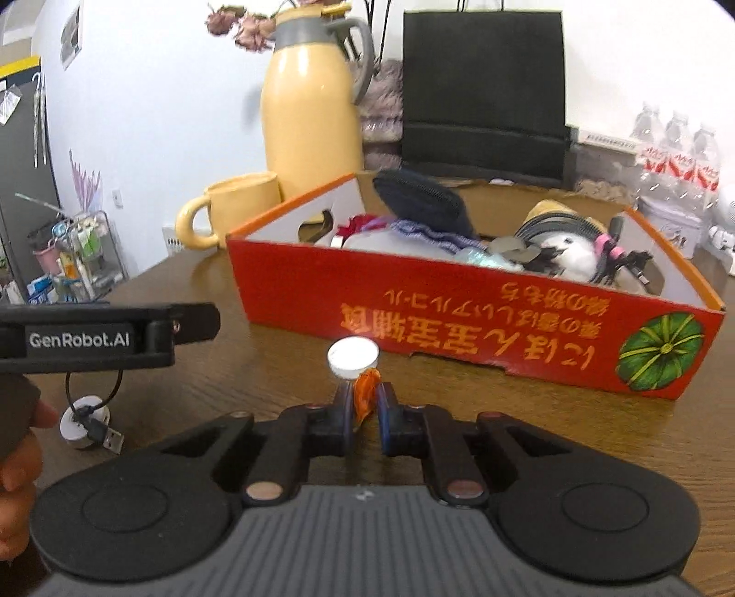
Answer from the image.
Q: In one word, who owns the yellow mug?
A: Unknown
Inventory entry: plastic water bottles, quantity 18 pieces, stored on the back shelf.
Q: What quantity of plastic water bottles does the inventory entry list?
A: The entry lists 18 pieces.
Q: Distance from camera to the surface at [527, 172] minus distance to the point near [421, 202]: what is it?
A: 20.5cm
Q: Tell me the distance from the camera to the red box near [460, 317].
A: 18.0cm
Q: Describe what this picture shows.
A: A black gripper holds a small orange object over a wooden table, with an open red box of assorted items, a yellow mug and a yellow jug behind it.
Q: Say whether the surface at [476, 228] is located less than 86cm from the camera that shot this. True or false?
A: true
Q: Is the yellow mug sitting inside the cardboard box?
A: No, it's beside it.
